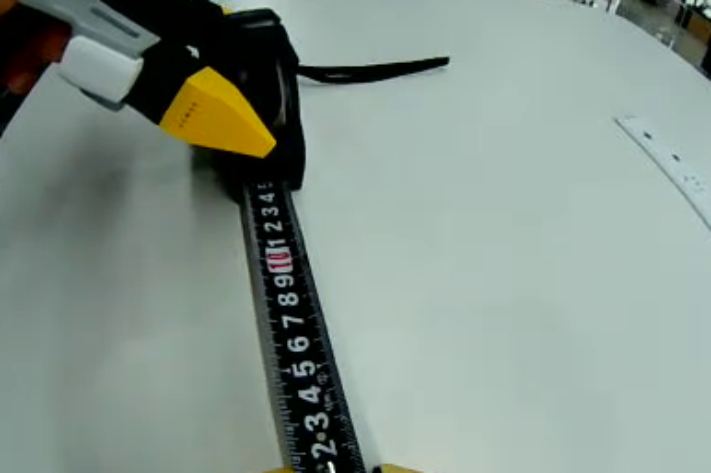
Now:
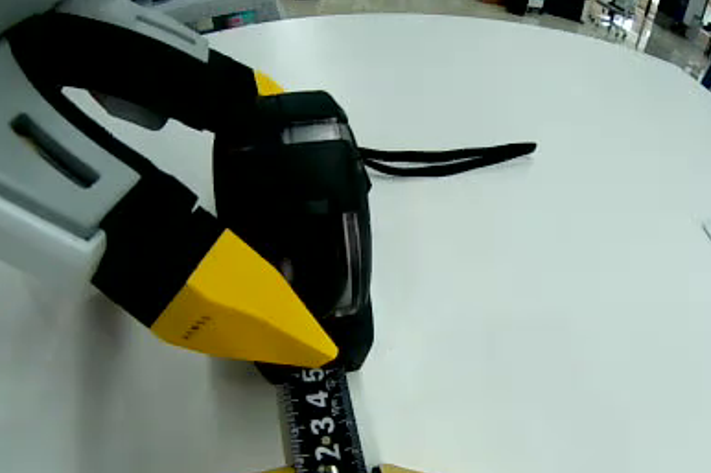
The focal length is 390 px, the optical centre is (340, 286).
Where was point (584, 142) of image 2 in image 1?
[499, 61]
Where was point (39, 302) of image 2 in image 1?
[54, 193]
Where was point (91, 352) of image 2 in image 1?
[98, 211]
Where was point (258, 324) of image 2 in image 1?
[223, 111]
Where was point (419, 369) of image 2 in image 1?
[344, 188]
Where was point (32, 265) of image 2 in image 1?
[97, 76]
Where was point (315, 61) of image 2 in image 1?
hidden
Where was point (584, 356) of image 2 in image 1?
[482, 184]
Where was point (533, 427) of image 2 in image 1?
[437, 224]
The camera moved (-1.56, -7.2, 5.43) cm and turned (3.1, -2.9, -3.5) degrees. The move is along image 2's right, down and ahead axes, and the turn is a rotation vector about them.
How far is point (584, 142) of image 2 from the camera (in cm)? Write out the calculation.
Same point in image 1: (499, 61)
Lens distortion: too large to triangulate
Depth ≈ 24.9 cm
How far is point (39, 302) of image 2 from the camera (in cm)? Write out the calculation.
Same point in image 1: (54, 193)
Lens distortion: too large to triangulate
Depth ≈ 16.5 cm
